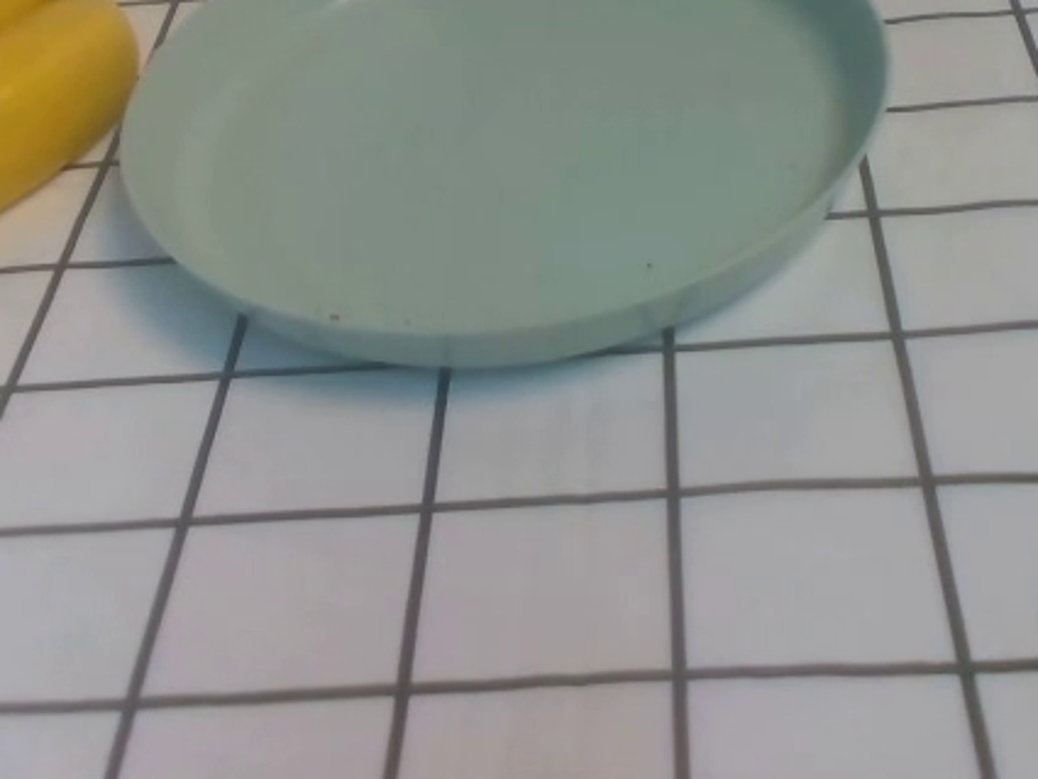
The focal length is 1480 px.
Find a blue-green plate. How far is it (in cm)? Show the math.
Position in the image: (509, 128)
Opposite edges: (123, 126), (875, 126)
Apparent size = 875 - 123 = 752 px
Actual size: about 18.7 cm
Depth = focal length * actual size / apparent size = 1480 * 18.7 / 752 = 36.8 cm
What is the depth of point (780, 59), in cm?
39.2
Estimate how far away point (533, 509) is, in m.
0.290
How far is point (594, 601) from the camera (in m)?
0.273
